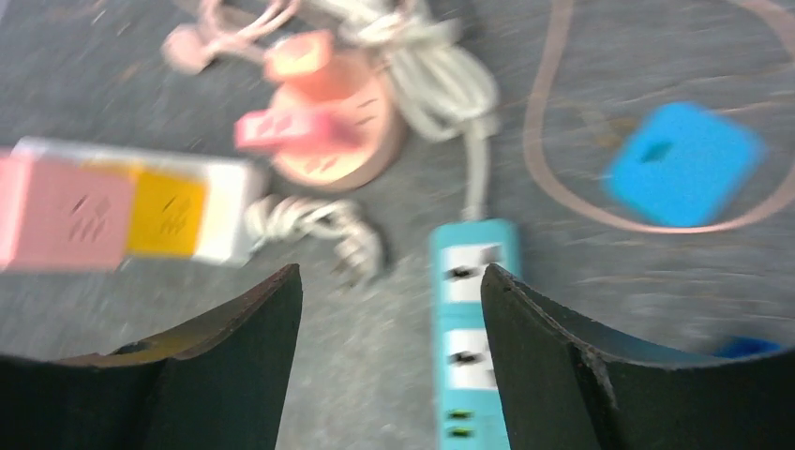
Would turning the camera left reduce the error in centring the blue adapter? no
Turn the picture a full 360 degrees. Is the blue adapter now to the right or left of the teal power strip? right
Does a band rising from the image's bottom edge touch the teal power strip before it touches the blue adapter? yes
